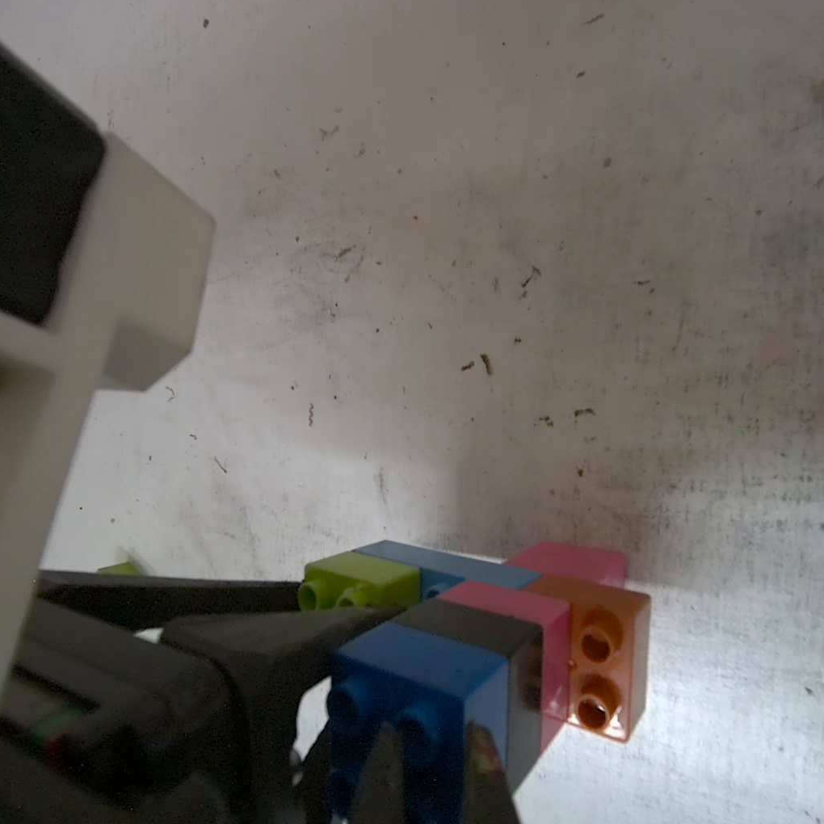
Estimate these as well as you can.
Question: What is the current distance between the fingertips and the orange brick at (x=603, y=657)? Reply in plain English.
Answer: Straight-line range from the fingertips to the orange brick at (x=603, y=657): 6.3 centimetres.

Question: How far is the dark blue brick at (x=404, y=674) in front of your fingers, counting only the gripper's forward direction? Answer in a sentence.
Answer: In the pointing direction, the distance still to close between the jaws and the dark blue brick at (x=404, y=674) is 0.8 centimetres.

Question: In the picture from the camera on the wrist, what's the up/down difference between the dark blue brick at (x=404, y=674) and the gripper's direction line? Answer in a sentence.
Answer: According to the wrist camera, the dark blue brick at (x=404, y=674) sits relative to the claw's center line at 1.2 centimetres up.

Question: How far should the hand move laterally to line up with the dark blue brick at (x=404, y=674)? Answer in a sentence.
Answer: The horizontal offset in the image from the tool tip to the dark blue brick at (x=404, y=674) is 0.6 centimetres left.

